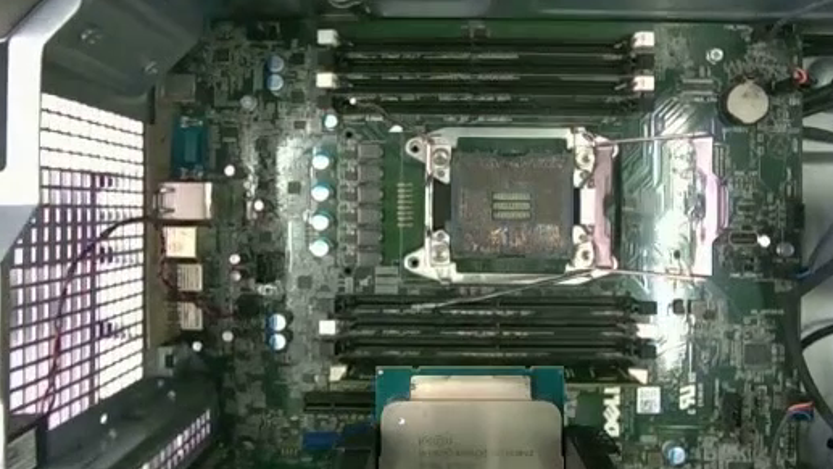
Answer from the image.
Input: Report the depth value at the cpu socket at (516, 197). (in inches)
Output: ~12.2 in.
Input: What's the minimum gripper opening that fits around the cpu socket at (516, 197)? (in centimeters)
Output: ~8.7 cm.
